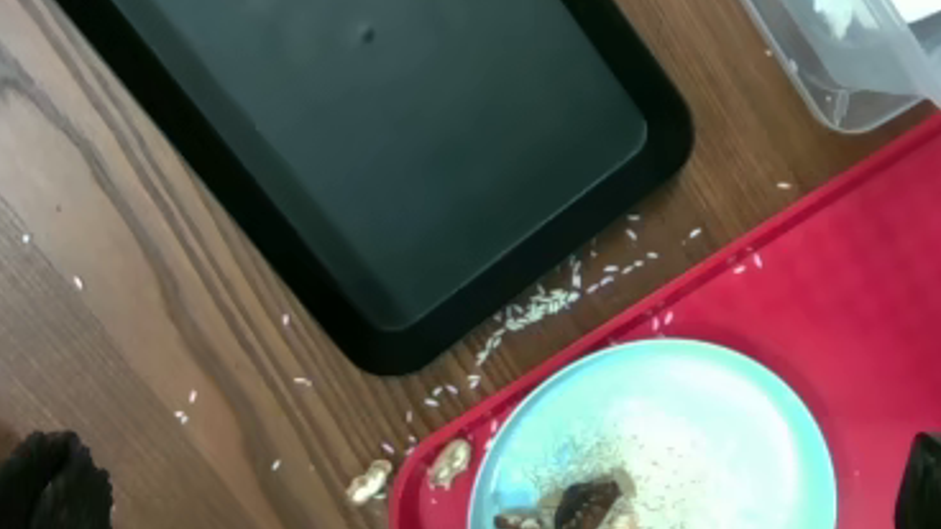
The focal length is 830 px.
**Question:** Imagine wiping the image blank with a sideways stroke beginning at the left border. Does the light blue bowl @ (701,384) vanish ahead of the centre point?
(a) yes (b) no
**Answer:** (b) no

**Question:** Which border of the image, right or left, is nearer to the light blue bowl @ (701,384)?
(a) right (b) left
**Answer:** (a) right

